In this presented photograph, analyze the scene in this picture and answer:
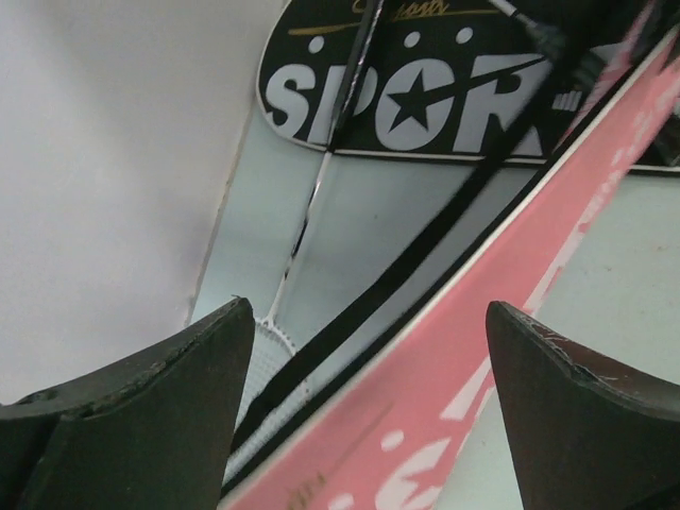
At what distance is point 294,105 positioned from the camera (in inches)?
22.83

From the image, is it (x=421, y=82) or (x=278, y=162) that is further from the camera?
(x=278, y=162)

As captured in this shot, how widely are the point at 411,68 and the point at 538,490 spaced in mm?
471

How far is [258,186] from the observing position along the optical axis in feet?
2.020

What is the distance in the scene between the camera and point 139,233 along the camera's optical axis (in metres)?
0.589

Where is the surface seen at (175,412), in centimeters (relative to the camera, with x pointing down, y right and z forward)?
(3.2, -3.3, 9.5)

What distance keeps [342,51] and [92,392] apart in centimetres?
55.1

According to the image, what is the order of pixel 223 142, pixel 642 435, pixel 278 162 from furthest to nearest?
pixel 223 142 → pixel 278 162 → pixel 642 435

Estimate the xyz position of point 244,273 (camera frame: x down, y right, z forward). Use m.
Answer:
(0.024, -0.122, 0.601)

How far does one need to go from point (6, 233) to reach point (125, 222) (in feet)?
0.389

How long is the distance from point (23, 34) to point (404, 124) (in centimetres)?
38.2

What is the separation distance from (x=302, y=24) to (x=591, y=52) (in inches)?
14.39

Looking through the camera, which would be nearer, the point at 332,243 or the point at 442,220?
the point at 442,220

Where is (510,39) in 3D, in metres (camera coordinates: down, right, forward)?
(-0.209, 0.166, 0.431)

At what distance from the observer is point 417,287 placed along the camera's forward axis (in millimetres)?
454

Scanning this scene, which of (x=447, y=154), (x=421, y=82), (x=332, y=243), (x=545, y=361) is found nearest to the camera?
(x=545, y=361)

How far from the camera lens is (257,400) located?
53.8cm

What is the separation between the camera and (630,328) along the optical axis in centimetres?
34.0

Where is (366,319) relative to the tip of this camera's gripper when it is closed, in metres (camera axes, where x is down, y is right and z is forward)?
(0.050, 0.020, 0.333)

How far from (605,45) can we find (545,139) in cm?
9.2

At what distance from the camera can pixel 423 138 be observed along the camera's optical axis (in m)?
0.467

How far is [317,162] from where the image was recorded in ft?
1.838

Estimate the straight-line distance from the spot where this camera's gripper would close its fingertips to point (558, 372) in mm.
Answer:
70

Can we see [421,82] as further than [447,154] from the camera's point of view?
Yes

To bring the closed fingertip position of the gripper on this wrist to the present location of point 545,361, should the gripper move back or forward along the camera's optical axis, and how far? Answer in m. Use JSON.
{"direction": "back", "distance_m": 0.055}

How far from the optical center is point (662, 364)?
324mm

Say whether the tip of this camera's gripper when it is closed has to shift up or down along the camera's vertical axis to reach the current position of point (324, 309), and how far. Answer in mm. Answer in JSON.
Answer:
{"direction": "down", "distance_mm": 43}
